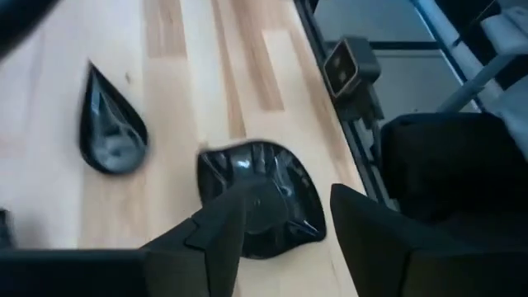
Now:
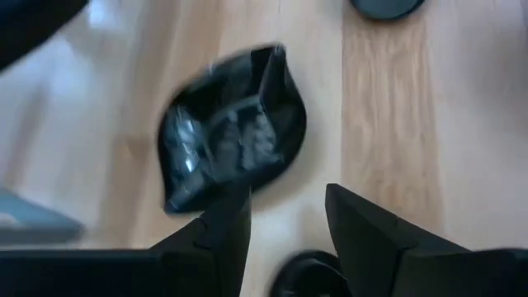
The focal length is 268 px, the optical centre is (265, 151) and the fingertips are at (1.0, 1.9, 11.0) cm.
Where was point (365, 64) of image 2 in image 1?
[99, 207]
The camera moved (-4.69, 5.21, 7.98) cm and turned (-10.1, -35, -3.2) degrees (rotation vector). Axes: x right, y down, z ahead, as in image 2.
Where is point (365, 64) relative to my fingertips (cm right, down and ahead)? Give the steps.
Match in image 1: (99, 207)
Lens distortion: small
Corrected for the turn = (99, 207) rotated by (10.1, 35, 3.2) degrees = (280, 149)
Parallax in x = 280 - 365 = -85 px
Pixels from centre = 280 - 265 = 15 px
Depth = (focal length * move right - pixels from centre * move ahead) / parallax = (268 * (-4.69) - 15 * 7.98) / (-85) = (-1256.92 - 119.7) / (-85) = -1376.62 / (-85) = 16.2 cm
Right of the camera = (x - centre x) * depth / focal length = (365 - 265) * 16.2 / 268 = 6.0 cm
Down from the camera = (y - centre y) * depth / focal length = (64 - 151) * 16.2 / 268 = -5.3 cm
From the fingertips = (right, down, depth) - fingertips = (6.0, -5.3, 16.2) - (1.0, 1.9, 11.0) = (5.0, -7.2, 5.2) cm
Is that point where the fingertips would close? no
